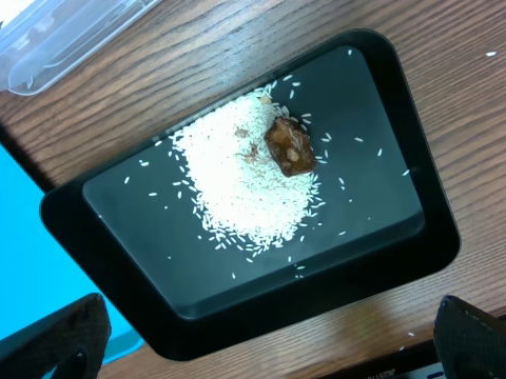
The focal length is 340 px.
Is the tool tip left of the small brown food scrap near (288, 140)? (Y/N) Y
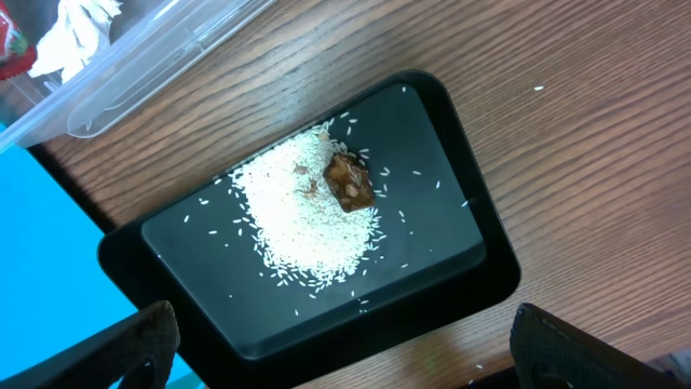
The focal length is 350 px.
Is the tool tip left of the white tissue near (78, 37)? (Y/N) N
